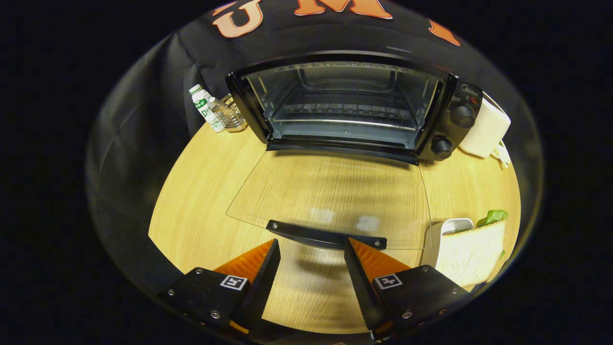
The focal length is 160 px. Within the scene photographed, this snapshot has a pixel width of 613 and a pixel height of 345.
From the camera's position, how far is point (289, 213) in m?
0.25

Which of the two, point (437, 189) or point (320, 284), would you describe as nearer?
point (320, 284)

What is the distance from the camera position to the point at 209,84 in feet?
1.95

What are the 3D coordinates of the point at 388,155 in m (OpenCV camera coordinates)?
(0.123, -0.044, 0.226)

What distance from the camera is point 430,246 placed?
0.502 feet

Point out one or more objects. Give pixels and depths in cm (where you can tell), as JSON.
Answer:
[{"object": "white holder", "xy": [447, 230]}, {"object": "dark door handle", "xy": [325, 235], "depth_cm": 16.5}, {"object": "clear glass container", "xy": [229, 117]}, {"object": "black toaster oven", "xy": [445, 120]}, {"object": "wire rack", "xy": [345, 115]}, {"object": "small white bottle", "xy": [205, 108], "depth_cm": 30.0}]

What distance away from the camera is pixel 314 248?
0.694 ft

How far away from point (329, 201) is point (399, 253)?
0.15 m

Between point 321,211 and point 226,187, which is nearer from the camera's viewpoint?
point 321,211

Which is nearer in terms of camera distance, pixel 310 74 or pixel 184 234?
pixel 184 234

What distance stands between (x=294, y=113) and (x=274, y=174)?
0.16 metres

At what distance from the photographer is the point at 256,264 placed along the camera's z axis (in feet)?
0.31

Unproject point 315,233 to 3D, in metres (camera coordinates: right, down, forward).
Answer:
(0.005, 0.071, 0.168)

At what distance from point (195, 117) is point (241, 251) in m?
0.85

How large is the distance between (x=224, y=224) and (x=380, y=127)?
362 mm

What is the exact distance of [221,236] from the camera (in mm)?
247

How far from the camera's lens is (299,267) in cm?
19.9

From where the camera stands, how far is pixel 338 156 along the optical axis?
274 millimetres
